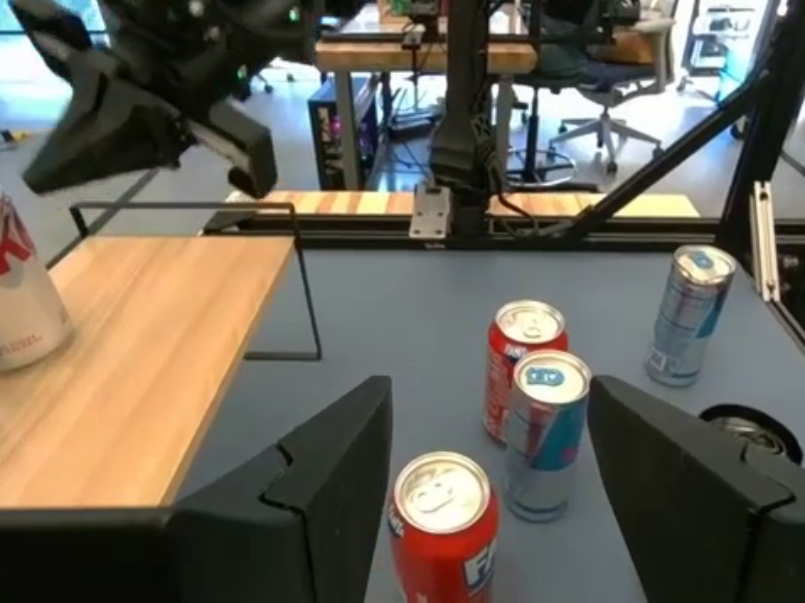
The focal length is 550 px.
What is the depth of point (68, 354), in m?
0.370
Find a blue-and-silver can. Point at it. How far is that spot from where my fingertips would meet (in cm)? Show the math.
Where the fingertips would meet: at (490, 399), depth ≈ 11.0 cm
Blue-and-silver can: at (706, 266), depth ≈ 49.4 cm
Ahead = object depth - fingertip depth = 49.4 - 11.0 = 38.4 cm
Right of the fingertips ≈ 23.3 cm
Down from the fingertips ≈ -5.3 cm
Straight-line distance = sqrt(ahead^2 + right^2 + down^2) = sqrt(38.4^2 + 23.3^2 + (-5.3)^2) = 45.2 cm
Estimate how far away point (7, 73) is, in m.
4.016
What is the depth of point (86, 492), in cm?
28.2
